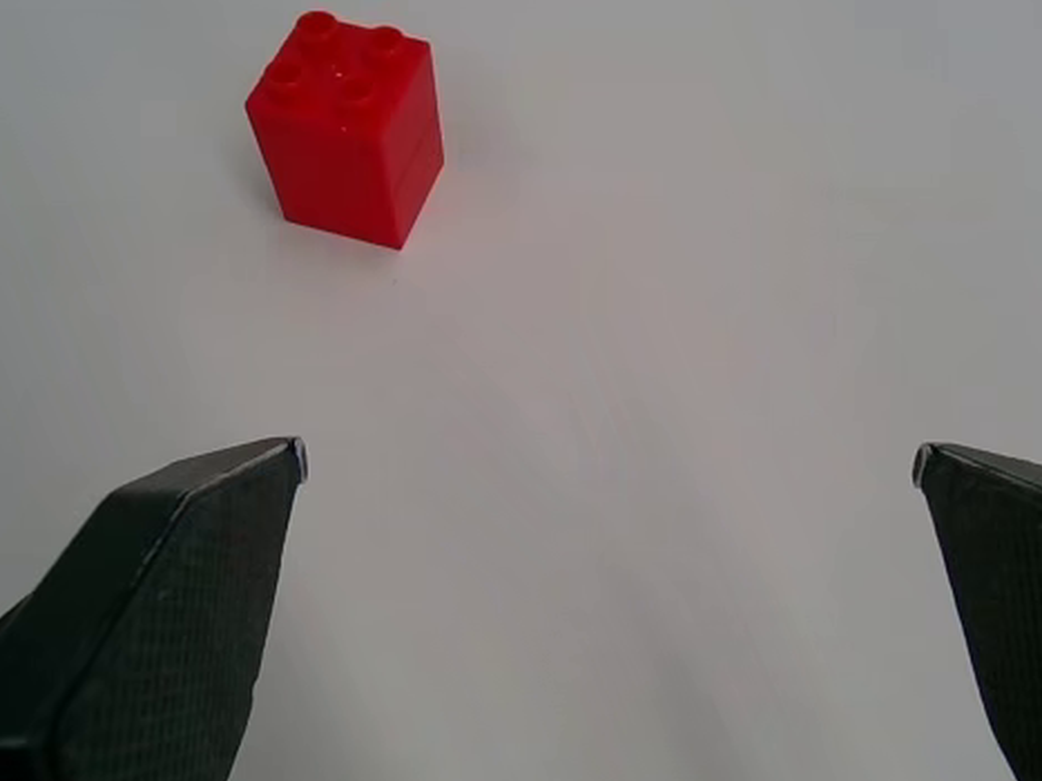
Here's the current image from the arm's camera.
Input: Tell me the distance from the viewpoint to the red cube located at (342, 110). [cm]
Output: 18.4cm
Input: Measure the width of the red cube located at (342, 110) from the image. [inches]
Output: 1.9in
